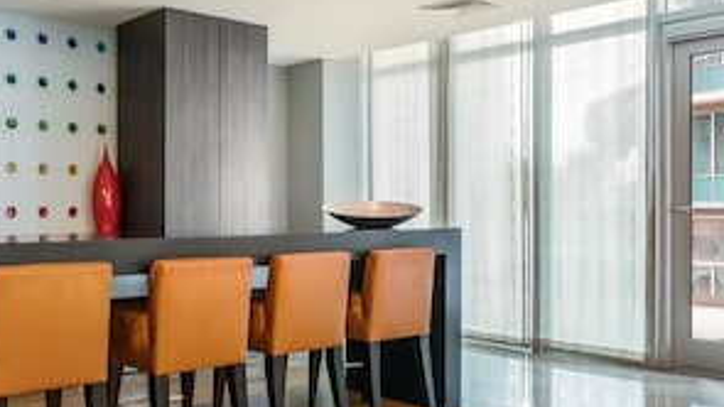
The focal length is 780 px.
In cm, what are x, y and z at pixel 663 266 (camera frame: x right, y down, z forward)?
(203, 42, 568)

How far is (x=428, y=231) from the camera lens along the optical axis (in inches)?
171

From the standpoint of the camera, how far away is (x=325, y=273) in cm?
354

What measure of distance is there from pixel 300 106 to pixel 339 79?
44cm

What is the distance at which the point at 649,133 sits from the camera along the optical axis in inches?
225

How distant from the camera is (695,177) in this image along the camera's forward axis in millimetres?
5626

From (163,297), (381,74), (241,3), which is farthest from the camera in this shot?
(381,74)

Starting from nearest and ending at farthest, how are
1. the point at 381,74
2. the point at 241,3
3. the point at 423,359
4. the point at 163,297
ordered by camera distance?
the point at 163,297 → the point at 423,359 → the point at 241,3 → the point at 381,74

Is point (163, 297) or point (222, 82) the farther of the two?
point (222, 82)

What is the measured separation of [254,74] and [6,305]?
135 inches

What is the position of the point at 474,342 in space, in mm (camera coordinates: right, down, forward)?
(895, 1136, 6612)

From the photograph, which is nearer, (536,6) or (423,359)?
(423,359)

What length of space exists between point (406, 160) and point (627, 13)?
2.14 meters

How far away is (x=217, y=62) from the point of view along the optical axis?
5315mm

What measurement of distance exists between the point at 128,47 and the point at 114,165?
0.84 metres

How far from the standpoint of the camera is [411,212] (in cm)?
458

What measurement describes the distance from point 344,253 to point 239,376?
768 millimetres

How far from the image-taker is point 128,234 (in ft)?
17.4

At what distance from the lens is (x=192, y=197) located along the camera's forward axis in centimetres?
521

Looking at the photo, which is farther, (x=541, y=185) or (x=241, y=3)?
(x=541, y=185)

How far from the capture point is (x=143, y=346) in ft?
9.83

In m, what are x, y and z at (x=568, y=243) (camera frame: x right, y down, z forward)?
(1.51, 0.30, 6.13)

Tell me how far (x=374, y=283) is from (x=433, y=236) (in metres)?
0.64
